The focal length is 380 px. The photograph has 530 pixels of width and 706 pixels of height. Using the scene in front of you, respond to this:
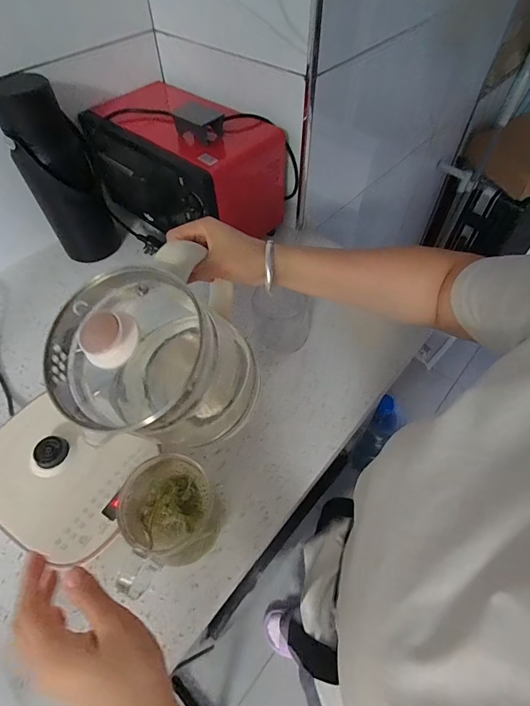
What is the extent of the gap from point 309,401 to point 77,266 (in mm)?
519

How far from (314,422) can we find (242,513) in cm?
15.2

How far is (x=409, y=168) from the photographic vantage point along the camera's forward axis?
49.50 inches

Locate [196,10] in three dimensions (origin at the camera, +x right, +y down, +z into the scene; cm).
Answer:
(-11.2, -56.6, 59.6)

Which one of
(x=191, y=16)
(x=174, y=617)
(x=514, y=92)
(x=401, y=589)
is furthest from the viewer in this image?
(x=514, y=92)

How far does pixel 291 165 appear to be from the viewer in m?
0.672

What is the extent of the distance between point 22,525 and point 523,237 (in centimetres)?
188.7

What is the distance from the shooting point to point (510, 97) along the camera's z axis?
136.5 centimetres

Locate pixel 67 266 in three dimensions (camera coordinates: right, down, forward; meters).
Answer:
(-0.383, -0.169, 0.721)

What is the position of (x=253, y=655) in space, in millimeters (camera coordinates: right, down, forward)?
(-32, 898, 1154)

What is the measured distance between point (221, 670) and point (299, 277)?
125.3 cm

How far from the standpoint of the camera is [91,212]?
0.626 metres

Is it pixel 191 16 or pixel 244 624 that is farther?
pixel 244 624

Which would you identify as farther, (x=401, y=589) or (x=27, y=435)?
(x=27, y=435)

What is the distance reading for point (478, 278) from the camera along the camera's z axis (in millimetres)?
329

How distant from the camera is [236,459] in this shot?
496 millimetres

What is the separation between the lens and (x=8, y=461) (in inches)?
18.42

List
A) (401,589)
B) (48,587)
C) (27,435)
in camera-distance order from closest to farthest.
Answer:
(401,589) → (48,587) → (27,435)

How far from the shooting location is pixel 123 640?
264 mm

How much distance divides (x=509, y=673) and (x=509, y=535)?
5.6cm

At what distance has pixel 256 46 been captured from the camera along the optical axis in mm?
560

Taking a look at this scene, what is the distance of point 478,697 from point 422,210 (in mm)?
1542

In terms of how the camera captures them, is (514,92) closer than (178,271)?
No
